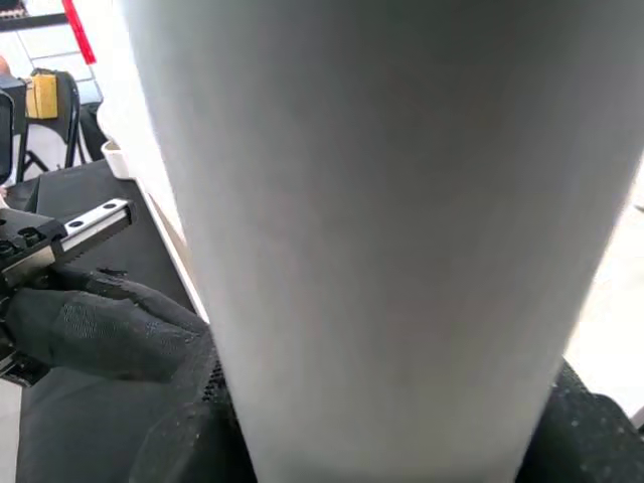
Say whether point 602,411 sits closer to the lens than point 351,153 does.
no
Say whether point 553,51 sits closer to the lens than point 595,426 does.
yes
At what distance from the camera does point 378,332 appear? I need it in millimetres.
46mm
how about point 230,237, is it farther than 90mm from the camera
no
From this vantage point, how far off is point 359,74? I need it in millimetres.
35mm
